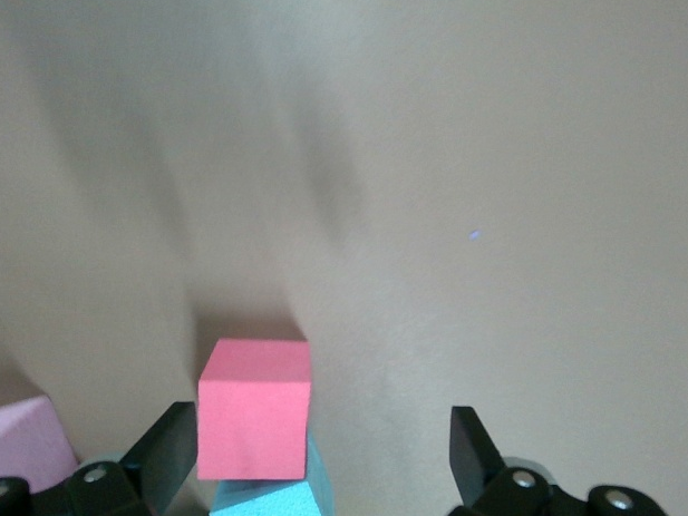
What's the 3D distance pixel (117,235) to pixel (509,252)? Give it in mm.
250 mm
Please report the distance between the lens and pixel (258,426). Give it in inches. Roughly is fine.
9 in
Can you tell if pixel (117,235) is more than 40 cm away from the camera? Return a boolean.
False
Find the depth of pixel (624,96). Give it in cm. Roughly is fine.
28 cm
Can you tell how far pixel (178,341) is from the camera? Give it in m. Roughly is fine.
0.28 m
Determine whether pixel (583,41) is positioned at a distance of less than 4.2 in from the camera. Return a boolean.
False
